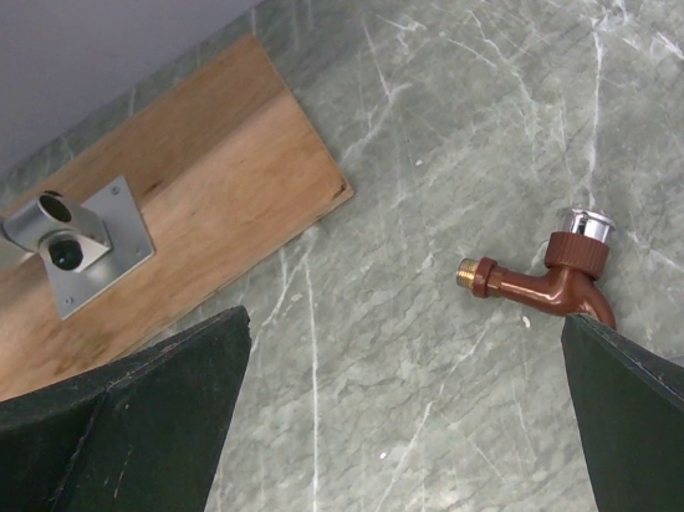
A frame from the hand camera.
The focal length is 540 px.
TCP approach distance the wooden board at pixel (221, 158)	0.287 m
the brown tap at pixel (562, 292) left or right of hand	right
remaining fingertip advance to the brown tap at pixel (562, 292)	0.118 m
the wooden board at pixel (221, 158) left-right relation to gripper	left
